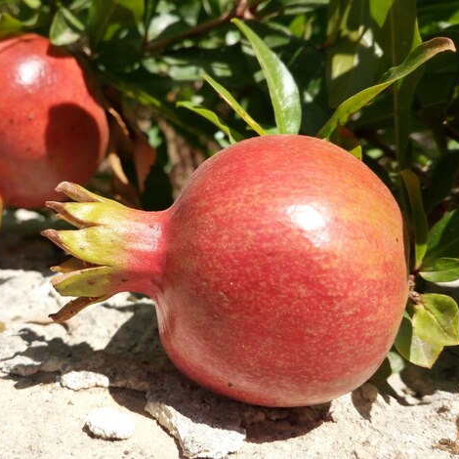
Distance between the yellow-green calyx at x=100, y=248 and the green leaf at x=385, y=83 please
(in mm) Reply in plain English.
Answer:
The distance is about 105mm.
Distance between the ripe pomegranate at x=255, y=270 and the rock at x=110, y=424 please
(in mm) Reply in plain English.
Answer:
The distance is about 70mm.
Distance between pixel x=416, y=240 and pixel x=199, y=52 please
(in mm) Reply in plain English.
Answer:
The distance is about 148mm.
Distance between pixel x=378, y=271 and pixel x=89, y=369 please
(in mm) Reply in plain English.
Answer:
The distance is about 108mm.
